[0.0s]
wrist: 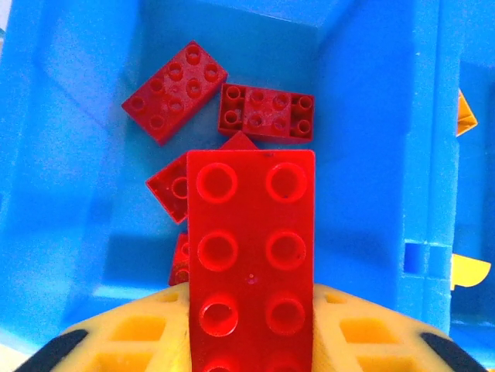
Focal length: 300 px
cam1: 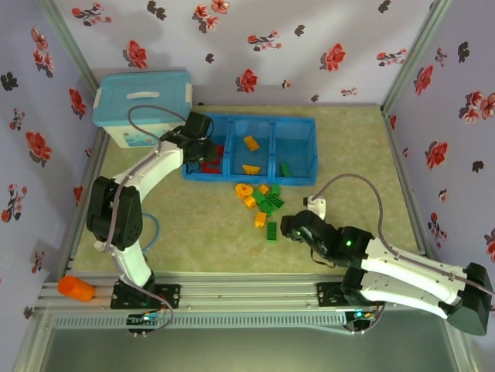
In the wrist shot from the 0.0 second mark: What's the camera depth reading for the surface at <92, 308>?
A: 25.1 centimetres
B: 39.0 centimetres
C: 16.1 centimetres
C: 16.1 centimetres
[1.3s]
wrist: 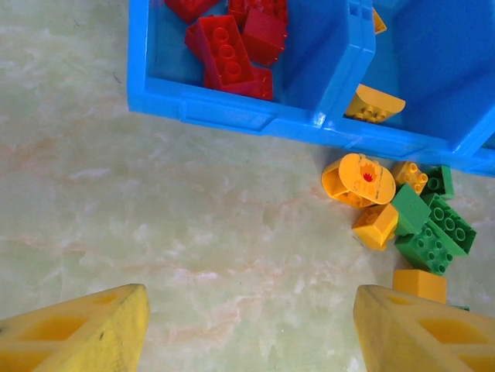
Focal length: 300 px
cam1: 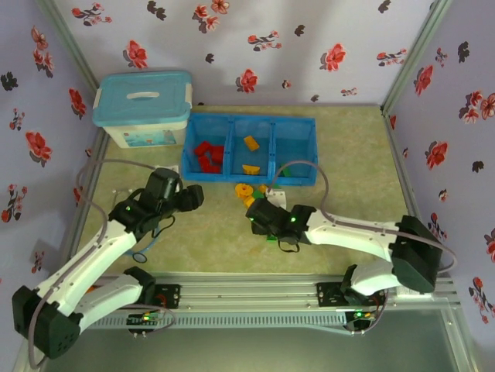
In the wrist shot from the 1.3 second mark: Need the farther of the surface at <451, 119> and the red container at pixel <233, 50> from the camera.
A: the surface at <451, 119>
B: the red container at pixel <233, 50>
A: the surface at <451, 119>
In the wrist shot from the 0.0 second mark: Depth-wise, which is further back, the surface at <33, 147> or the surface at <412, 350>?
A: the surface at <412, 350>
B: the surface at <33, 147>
B: the surface at <33, 147>
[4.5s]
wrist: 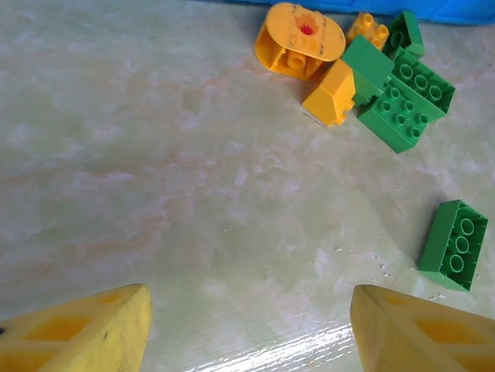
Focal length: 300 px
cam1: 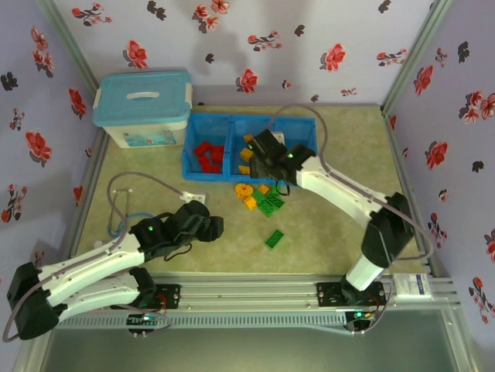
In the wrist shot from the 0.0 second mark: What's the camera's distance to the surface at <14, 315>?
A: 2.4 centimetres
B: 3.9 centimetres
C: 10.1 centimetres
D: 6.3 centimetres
C: 10.1 centimetres
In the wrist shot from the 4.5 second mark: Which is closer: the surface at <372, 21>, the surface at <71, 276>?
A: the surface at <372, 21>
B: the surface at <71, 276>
B: the surface at <71, 276>
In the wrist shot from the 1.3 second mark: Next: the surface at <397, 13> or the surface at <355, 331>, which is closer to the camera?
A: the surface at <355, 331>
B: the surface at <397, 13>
A: the surface at <355, 331>
